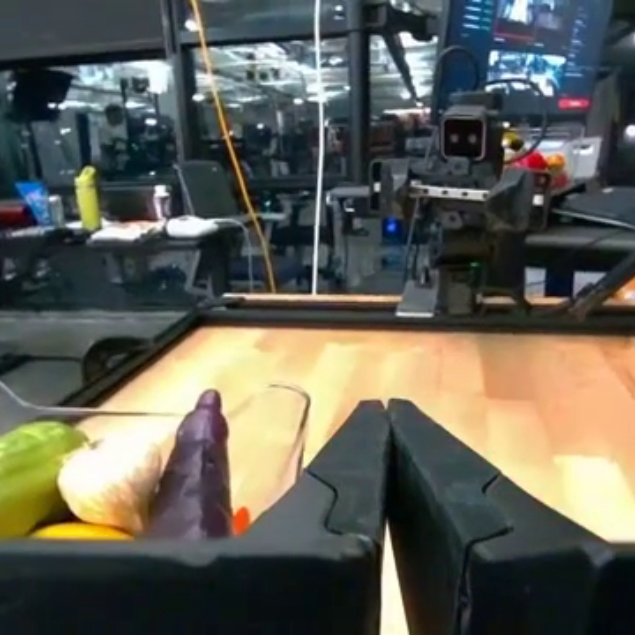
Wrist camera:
Suppose the lens faces south horizontally: is the white garlic bulb more to the east or west of the image centre?
A) west
B) east
Answer:
B)
Assuming x increases rightward, does the white garlic bulb have a larger x-coordinate than the image's centre pixel?
A) no
B) yes
Answer:
A)
